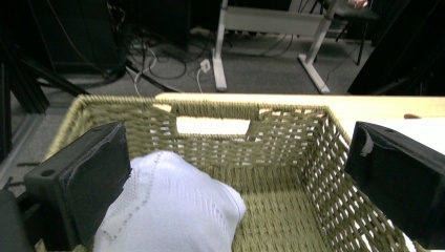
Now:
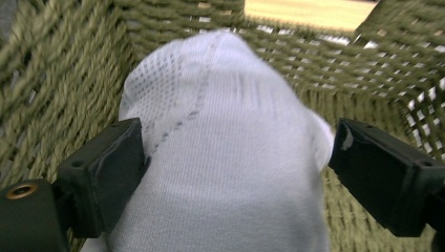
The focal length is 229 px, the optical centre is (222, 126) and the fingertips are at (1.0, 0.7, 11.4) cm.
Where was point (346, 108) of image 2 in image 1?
[261, 176]
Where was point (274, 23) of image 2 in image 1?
[197, 135]
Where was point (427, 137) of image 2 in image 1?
[312, 189]
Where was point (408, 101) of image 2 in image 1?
[300, 166]
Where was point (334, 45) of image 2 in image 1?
[237, 142]
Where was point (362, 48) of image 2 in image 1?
[254, 142]
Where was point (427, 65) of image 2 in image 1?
[296, 145]
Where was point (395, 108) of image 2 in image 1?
[294, 172]
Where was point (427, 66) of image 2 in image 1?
[297, 146]
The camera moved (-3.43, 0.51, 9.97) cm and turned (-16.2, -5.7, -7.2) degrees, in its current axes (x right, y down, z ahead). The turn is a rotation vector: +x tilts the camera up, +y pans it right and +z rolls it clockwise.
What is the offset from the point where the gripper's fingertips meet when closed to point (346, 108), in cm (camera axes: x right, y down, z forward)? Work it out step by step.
In image 1: (261, 176)
Lens distortion: small
Corrected for the turn = (261, 176) rotated by (16.2, 5.7, 7.2) degrees = (281, 117)
Shift in x = 281 - 346 = -65 px
Pixels from centre = 281 - 222 = 59 px
Depth = (focal length · move right - pixels from centre · move ahead) / shift = (229 · (-3.43) - 59 · 9.97) / (-65) = (-785.47 - 588.23) / (-65) = -1373.7 / (-65) = 21.1 cm
Right of the camera ≈ 11.6 cm
Down from the camera ≈ -1.6 cm
Offset = (right, down, depth) - fingertips = (11.6, -1.6, 21.1) - (1.0, 0.7, 11.4) = (10.6, -2.3, 9.7) cm
Is that point where the fingertips would close? no
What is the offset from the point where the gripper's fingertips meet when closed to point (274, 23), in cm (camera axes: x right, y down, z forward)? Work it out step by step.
In image 1: (197, 135)
Lens distortion: small
Corrected for the turn = (197, 135) rotated by (16.2, 5.7, 7.2) degrees = (223, 68)
Shift in x = 223 - 274 = -51 px
Pixels from centre = 223 - 222 = 1 px
Depth = (focal length · move right - pixels from centre · move ahead) / shift = (229 · (-3.43) - 1 · 9.97) / (-51) = (-785.47 - 9.97) / (-51) = -795.44 / (-51) = 15.6 cm
Right of the camera = (x - centre x) · depth / focal length = (274 - 222) · 15.6 / 229 = 3.5 cm
Down from the camera = (y - centre y) · depth / focal length = (23 - 126) · 15.6 / 229 = -7.0 cm
Offset = (right, down, depth) - fingertips = (3.5, -7.0, 15.6) - (1.0, 0.7, 11.4) = (2.5, -7.7, 4.2) cm
Is that point where the fingertips would close? no
